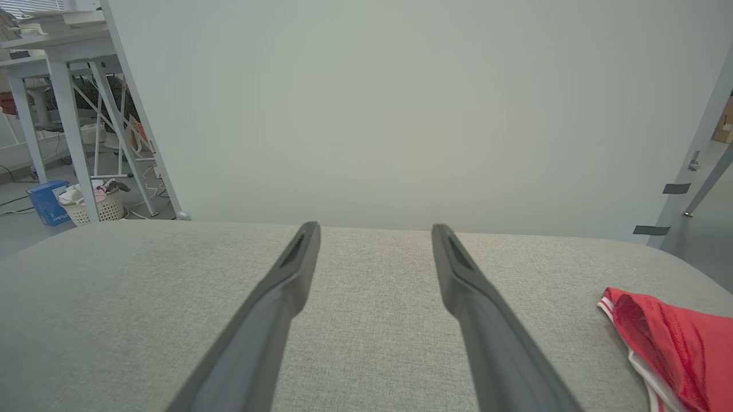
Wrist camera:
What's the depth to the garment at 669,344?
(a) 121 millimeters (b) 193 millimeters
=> b
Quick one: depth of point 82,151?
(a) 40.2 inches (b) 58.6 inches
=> a
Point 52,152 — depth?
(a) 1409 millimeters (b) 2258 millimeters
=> b
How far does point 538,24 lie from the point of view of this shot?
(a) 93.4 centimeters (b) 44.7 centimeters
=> b
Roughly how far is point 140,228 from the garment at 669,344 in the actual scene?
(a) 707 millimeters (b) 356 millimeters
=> a
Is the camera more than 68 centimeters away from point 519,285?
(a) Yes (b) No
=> b
